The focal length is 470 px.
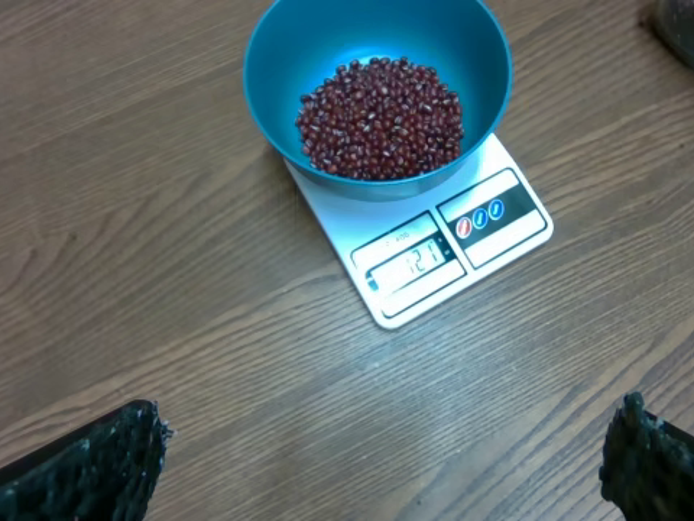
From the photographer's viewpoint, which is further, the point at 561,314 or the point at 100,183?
the point at 100,183

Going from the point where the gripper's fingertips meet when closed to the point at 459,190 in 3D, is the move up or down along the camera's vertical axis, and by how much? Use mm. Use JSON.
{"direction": "up", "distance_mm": 87}

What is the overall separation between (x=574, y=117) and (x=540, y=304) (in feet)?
0.556

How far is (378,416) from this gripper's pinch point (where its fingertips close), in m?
0.243

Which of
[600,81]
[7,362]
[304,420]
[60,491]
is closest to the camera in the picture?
[60,491]

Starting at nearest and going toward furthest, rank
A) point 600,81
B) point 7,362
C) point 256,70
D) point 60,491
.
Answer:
point 60,491
point 256,70
point 7,362
point 600,81

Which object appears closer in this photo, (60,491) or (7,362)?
(60,491)

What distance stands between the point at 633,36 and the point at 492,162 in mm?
205

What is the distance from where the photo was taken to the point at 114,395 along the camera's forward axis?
34.8cm

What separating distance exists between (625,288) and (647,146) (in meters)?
0.128

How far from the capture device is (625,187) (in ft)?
1.184

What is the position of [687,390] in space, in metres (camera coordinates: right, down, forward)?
(0.244, 0.093, 0.311)

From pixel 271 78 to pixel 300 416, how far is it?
23.3 cm

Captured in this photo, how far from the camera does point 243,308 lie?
35.9cm

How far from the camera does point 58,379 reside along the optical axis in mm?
355

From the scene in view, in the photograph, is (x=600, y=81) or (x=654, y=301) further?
(x=600, y=81)

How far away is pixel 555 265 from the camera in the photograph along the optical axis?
0.347m

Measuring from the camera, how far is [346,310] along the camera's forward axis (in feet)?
1.153

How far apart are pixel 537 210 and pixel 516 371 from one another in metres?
0.121

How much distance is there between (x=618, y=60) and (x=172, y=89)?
1.304 ft

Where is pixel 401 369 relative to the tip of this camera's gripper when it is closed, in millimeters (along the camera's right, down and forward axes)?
(31, 44, 240)

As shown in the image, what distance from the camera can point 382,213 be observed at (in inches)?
13.75

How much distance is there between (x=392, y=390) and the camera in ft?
1.085

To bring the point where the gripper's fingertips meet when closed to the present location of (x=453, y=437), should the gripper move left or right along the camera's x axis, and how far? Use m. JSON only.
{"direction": "right", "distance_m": 0.065}

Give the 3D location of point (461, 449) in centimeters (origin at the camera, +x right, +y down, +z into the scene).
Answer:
(7.9, 12.9, 31.5)

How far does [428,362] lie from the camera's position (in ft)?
1.096

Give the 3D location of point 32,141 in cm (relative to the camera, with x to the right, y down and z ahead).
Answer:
(-26.5, -10.1, 42.2)
